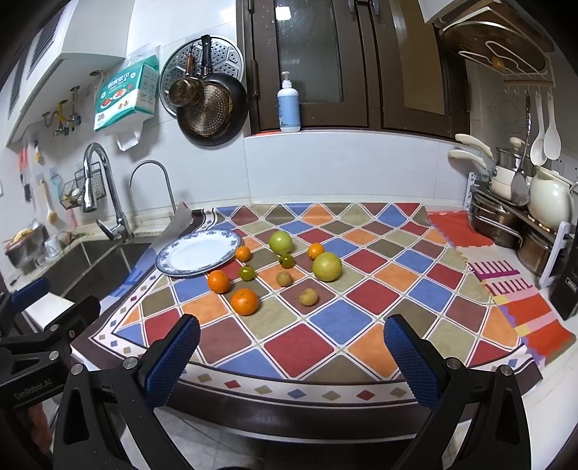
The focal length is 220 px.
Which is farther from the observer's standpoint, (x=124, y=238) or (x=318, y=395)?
(x=124, y=238)

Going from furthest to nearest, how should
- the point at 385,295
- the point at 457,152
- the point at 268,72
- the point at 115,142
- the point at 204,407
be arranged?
the point at 115,142
the point at 268,72
the point at 457,152
the point at 385,295
the point at 204,407

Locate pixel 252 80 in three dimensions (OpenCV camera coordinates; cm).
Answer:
(-11.9, -51.0, 52.6)

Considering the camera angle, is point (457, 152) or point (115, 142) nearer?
point (457, 152)

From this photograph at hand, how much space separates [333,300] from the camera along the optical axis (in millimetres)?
346

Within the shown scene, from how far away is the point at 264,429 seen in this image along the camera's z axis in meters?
0.172

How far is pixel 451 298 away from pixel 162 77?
960 millimetres

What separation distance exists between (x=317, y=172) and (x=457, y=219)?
1.558 ft

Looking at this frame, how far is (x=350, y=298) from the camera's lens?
1.139 ft

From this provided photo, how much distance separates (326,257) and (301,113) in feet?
1.575

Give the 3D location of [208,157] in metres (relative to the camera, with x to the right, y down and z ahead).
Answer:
(-0.257, -0.281, 0.614)

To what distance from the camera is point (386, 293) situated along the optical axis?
0.347m

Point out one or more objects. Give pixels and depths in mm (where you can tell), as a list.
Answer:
- rack (520,217)
- dark box (565,289)
- empty blue-rimmed white plate (199,252): 509 mm

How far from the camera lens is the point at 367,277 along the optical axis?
391 millimetres

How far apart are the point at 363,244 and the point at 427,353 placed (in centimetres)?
43.9

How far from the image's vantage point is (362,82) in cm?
51.5

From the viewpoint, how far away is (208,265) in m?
0.443

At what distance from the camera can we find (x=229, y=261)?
46.6cm
